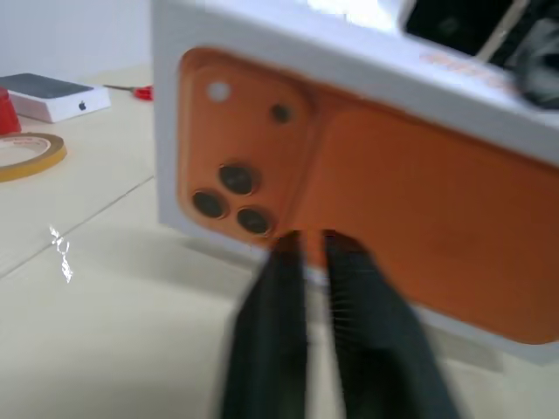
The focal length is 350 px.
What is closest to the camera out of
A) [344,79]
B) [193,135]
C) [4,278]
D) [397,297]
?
[397,297]

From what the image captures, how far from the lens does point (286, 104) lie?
0.11 meters

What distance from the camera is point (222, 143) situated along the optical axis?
0.13m

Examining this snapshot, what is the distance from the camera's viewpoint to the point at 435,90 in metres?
0.10

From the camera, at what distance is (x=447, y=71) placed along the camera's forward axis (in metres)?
0.10

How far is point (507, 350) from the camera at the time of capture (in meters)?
0.15

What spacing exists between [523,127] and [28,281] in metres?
0.25

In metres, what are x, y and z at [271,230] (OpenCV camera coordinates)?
(-0.004, 0.008, 0.145)

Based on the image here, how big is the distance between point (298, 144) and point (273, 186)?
0.02 metres

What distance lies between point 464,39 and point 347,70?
103 mm

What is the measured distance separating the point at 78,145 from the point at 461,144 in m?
0.39

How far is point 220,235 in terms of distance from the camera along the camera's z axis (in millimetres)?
162

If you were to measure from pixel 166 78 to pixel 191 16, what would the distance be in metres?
0.03

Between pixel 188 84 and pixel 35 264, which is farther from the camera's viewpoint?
pixel 35 264

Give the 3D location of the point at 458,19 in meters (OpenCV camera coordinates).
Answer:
(0.085, -0.091, 0.160)

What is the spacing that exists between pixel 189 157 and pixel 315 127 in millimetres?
57

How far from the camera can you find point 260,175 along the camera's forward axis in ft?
0.43

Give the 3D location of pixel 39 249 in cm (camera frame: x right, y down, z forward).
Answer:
(-15.8, 2.5, 22.4)

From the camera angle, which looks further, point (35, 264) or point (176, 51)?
point (35, 264)

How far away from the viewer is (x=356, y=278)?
0.07 metres

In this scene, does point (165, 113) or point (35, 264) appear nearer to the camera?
point (165, 113)

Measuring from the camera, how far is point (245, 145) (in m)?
0.13

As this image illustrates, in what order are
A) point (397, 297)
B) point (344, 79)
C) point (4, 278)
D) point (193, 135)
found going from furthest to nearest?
point (4, 278) > point (193, 135) > point (344, 79) > point (397, 297)
